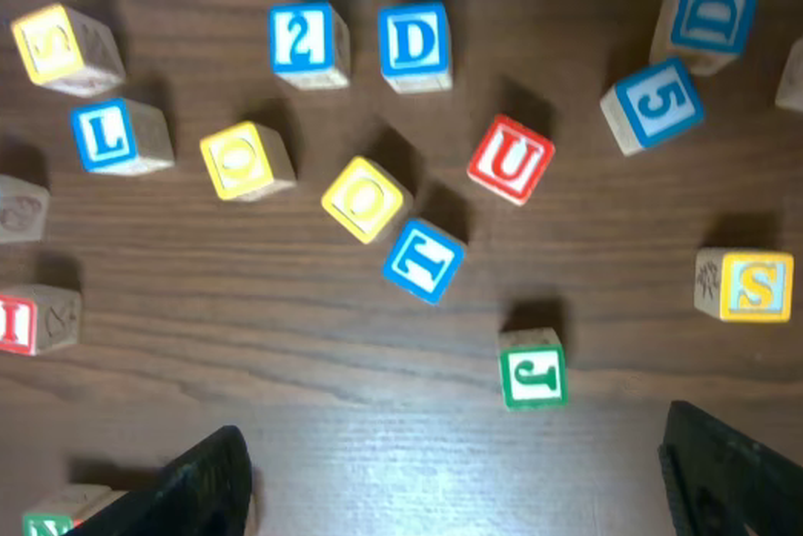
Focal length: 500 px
<question>With the wrist camera held in place, toward which side should the yellow cube at pixel (246, 155) be moved to centre it horizontally in the image?</question>
<answer>right</answer>
<question>Relative to the green-faced cube at pixel (532, 352), is the gripper positioned on the left or the right in this image?</question>
<answer>left</answer>
<question>The green-faced cube at pixel (532, 352) remains still. In the picture, must the yellow cube at pixel (246, 155) travel down or up to get to it?</question>
<answer>down</answer>
